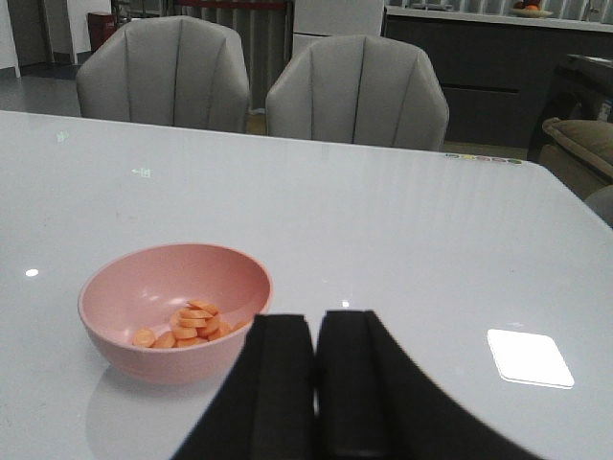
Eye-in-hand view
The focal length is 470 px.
From the look of it, pixel x=414, y=189 is 28.6 inches from the camera.
From the look of it, pixel x=548, y=364 is 15.3 inches from the camera.
From the look of it, pixel x=487, y=234 is 23.6 inches from the camera.
From the look of it, pixel x=93, y=247 is 19.8 inches from the camera.
From the look of it, pixel x=268, y=115 is 48.8 inches from the camera.
